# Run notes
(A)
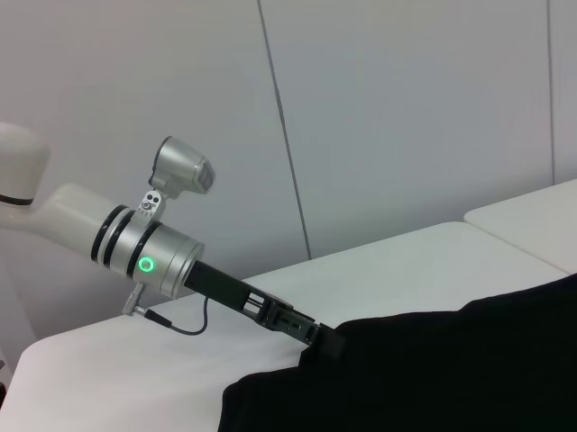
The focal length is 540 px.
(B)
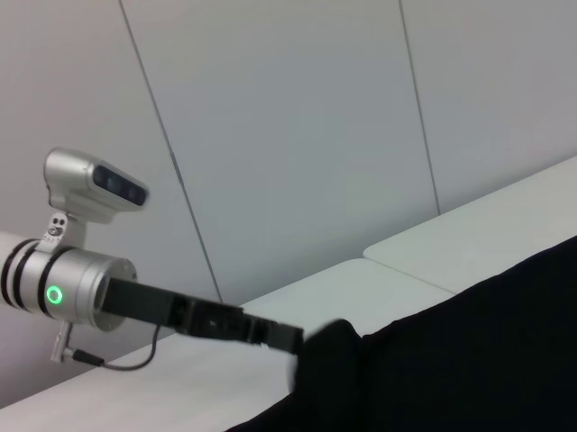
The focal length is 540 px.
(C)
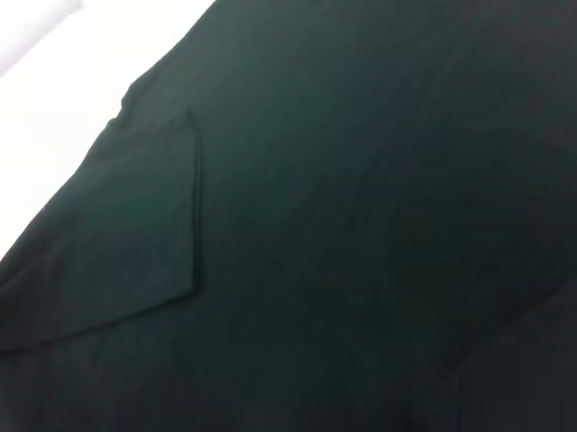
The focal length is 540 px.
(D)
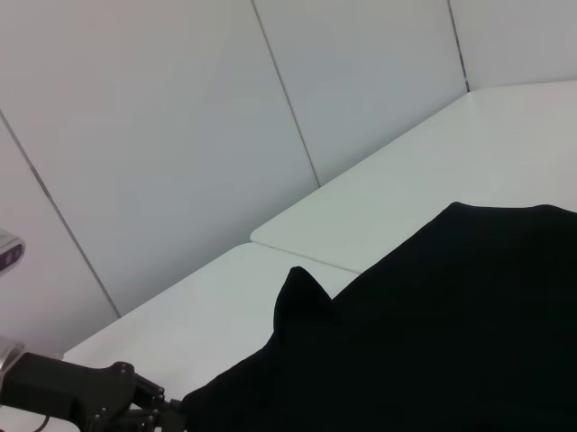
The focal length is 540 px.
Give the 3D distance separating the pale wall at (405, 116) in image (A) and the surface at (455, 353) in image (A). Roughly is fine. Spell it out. thirty-nine centimetres
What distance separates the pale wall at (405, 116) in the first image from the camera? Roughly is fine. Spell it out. seventy-six centimetres
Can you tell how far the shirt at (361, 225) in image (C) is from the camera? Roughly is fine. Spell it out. thirty-three centimetres
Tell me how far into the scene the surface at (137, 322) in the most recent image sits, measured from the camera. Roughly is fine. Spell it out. seventy-one centimetres
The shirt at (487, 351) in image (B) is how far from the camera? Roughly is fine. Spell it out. forty-nine centimetres
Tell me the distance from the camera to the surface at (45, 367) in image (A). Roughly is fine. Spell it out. sixty centimetres
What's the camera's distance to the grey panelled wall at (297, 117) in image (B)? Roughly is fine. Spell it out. seventy-nine centimetres
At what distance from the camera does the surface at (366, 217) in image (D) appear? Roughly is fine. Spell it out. seventy-four centimetres
